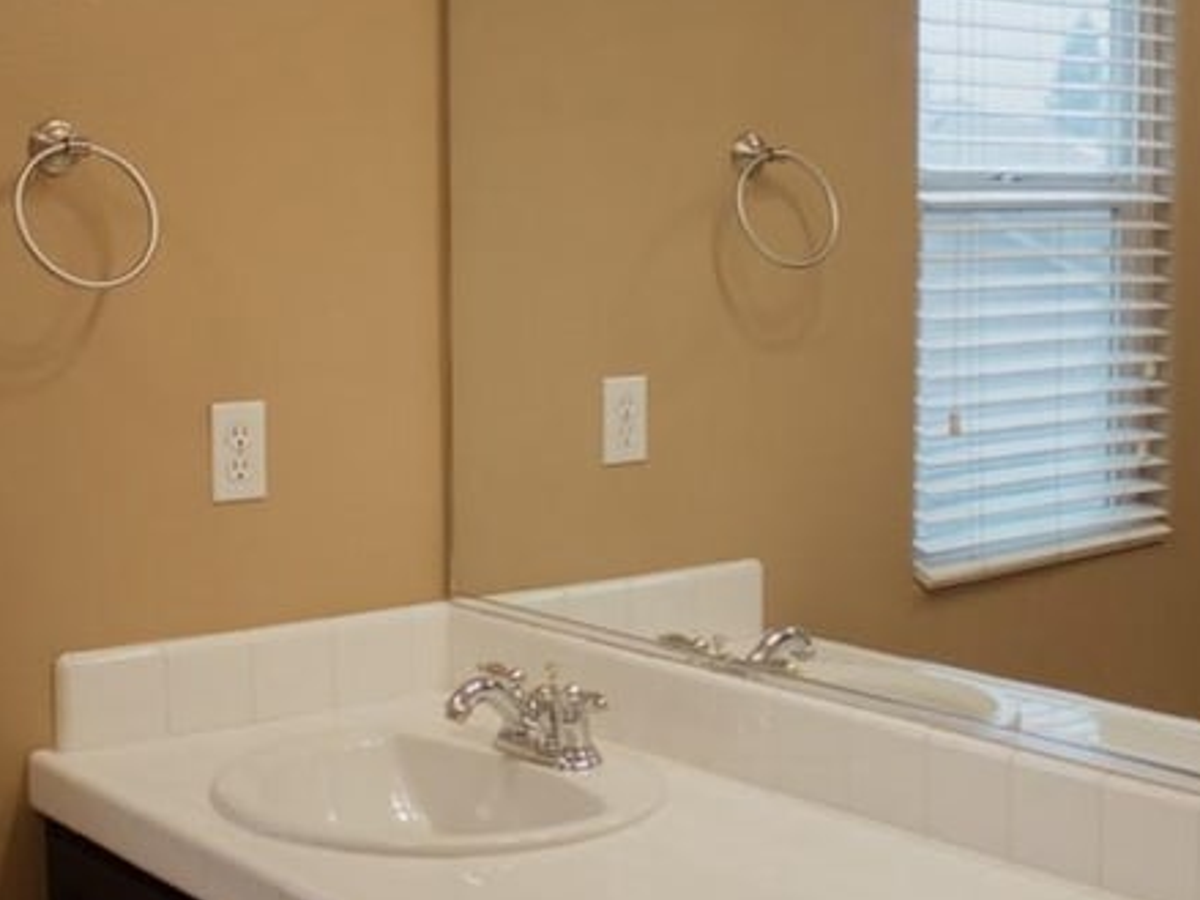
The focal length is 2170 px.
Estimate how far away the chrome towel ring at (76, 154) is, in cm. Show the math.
Edges: (71, 124), (71, 291)
Physical size: about 18.7 cm
Size in pixels = 291 - 124 = 167 px
Depth = focal length * physical size / size in pixels = 2170 * 18.7 / 167 = 243.0 cm
